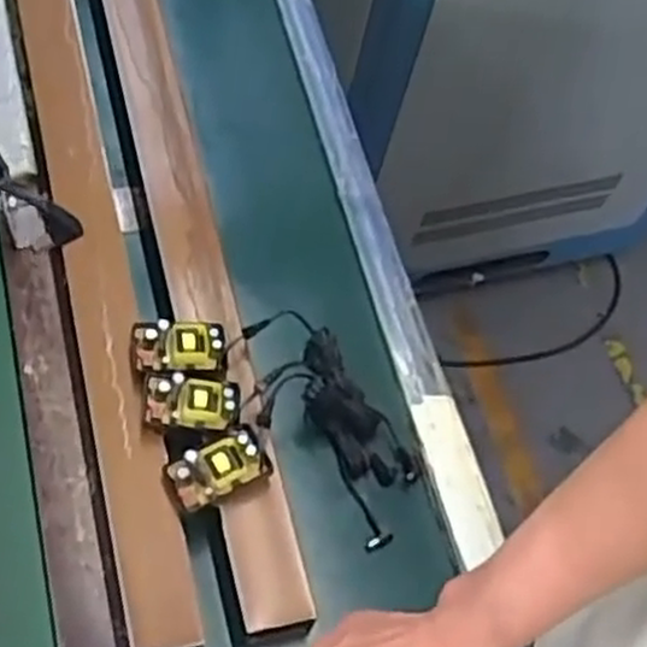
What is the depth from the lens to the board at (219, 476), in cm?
64.4
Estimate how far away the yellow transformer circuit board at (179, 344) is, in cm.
68.6
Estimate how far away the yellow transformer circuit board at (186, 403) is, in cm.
67.5
